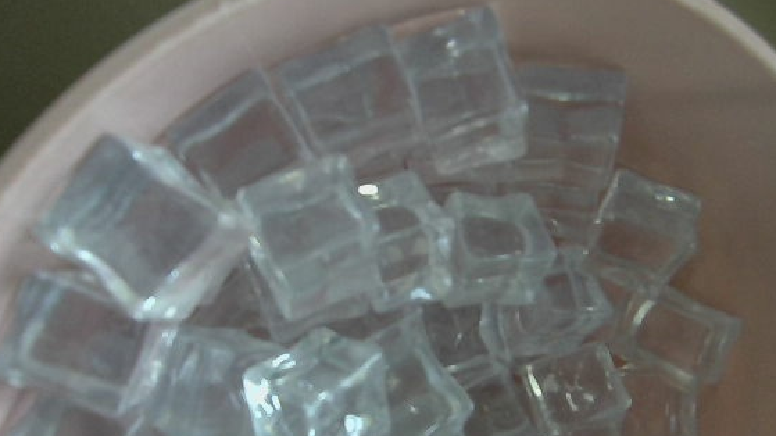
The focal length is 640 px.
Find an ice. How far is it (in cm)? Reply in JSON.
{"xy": [133, 217], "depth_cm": 11.3}
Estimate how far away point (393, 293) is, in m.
0.153
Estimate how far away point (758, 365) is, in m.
0.158
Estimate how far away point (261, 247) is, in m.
0.136
